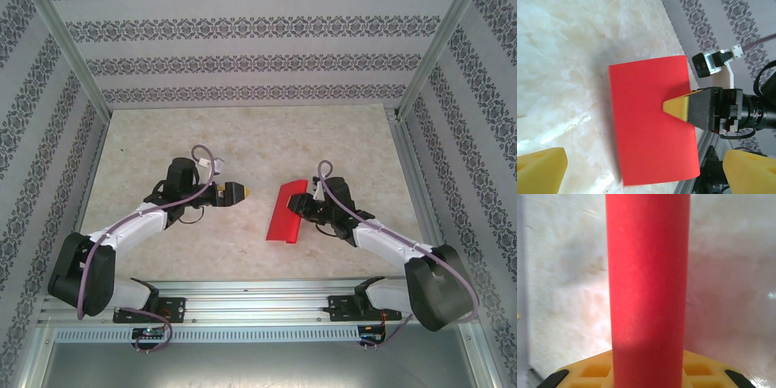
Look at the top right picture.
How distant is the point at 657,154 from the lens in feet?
0.736

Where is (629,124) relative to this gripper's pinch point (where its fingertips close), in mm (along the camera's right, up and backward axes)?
(-21, -2, -132)

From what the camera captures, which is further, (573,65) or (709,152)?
(709,152)

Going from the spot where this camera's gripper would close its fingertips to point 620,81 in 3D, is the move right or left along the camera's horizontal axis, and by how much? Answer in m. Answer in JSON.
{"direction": "left", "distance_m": 0.034}

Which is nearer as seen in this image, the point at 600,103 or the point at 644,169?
the point at 644,169

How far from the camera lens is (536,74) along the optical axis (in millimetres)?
205

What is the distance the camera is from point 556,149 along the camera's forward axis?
8.5 centimetres

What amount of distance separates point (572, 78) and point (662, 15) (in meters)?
0.461

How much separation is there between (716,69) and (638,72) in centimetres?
11.2

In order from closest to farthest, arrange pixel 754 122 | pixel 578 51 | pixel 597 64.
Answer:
pixel 754 122, pixel 578 51, pixel 597 64

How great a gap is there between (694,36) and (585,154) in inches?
24.86

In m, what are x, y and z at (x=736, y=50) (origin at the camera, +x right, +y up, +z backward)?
(0.132, 0.068, -0.225)

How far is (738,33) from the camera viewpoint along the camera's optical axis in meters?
0.587

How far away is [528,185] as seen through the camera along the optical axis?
0.213 ft

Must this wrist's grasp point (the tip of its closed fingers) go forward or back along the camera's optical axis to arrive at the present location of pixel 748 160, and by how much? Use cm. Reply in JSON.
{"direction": "back", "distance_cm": 1.9}

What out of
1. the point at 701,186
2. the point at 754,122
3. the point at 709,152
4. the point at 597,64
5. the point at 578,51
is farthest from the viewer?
the point at 709,152

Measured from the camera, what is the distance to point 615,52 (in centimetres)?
32.9

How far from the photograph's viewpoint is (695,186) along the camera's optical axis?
40.4cm

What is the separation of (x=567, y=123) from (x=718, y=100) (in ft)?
0.680

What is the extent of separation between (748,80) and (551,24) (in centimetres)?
66.9

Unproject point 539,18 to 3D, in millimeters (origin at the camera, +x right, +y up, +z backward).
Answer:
(-152, 117, -229)

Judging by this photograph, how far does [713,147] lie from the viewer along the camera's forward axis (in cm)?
54.8

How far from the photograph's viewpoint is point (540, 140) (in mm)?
189

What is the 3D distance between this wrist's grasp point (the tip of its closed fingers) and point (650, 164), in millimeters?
145

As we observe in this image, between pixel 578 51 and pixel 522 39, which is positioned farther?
pixel 578 51

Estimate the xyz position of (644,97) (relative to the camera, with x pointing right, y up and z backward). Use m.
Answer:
(0.000, 0.001, -0.226)

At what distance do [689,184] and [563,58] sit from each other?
39.2 cm
